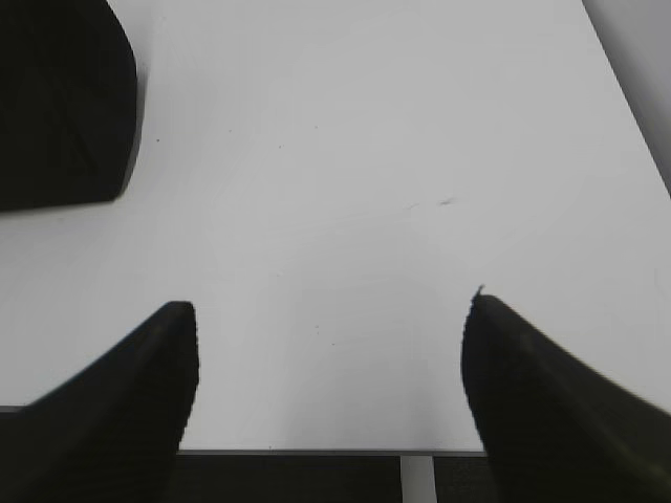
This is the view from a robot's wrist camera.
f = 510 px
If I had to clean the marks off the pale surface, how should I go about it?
Wipe gently with a soft, damp cloth.
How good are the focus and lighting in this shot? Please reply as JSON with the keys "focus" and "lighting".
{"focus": "surface fairly sharp, fingertips at the bottom somewhat blurry", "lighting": "even and soft, with no harsh glare"}
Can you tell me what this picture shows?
A mostly empty, pale flat surface with a few small marks, a dark object at the upper left, and two dark gripper fingers reaching in from the bottom corners.
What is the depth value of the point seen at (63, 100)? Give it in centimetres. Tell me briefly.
About 32.5 cm from the camera.
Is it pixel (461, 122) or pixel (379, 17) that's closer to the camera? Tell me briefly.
Pretty sure it's pixel (461, 122).
